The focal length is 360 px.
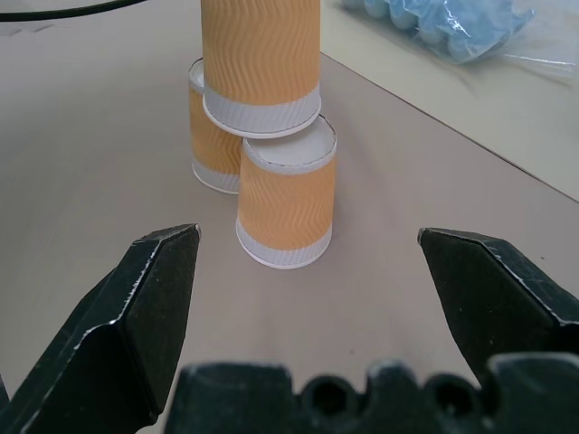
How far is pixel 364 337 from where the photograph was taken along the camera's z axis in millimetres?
212

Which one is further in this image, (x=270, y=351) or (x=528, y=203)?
(x=528, y=203)

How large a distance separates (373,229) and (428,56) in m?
0.302

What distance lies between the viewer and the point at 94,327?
0.183 feet

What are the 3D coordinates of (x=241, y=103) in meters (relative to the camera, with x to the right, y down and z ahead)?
(-0.023, -0.061, 0.191)

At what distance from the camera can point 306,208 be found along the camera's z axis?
0.217 m

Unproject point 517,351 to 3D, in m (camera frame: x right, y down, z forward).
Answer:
(0.042, 0.025, 0.064)

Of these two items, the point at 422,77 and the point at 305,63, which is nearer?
the point at 305,63

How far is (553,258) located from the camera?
25.5 cm

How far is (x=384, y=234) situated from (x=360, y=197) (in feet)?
0.127

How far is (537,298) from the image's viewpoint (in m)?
0.061

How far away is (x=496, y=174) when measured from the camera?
31.3 centimetres

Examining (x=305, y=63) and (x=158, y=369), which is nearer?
(x=158, y=369)

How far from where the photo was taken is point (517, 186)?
0.303 meters

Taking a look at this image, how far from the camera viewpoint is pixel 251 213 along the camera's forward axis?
0.226 metres

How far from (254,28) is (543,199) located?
0.273m

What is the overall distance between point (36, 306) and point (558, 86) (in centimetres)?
55.7

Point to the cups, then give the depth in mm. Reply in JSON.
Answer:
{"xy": [287, 203], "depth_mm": 213}
